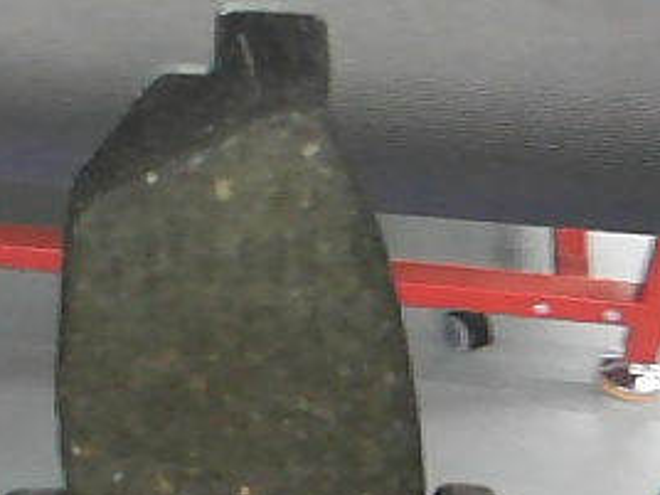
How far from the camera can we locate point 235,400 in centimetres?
12.1

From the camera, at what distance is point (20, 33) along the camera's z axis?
0.644 meters

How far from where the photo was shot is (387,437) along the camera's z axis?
121 millimetres

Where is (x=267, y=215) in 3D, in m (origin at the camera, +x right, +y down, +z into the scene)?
(-0.008, -0.004, 0.159)

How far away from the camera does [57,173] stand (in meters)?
0.573

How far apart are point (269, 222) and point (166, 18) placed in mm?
522

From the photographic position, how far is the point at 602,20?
2.205 feet

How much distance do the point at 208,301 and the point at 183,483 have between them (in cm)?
1.9

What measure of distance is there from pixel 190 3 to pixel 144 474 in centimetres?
57.8

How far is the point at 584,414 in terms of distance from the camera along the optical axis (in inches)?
62.05

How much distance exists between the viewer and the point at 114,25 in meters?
0.651

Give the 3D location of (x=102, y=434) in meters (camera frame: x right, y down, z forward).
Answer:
(-0.022, 0.019, 0.119)

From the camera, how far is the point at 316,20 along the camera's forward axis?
17.3 cm

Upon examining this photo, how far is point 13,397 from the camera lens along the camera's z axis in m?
1.547

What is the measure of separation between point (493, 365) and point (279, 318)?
5.037ft

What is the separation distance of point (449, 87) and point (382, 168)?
0.061m

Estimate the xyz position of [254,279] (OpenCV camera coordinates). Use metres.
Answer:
(-0.008, 0.003, 0.126)

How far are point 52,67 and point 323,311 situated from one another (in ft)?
1.721
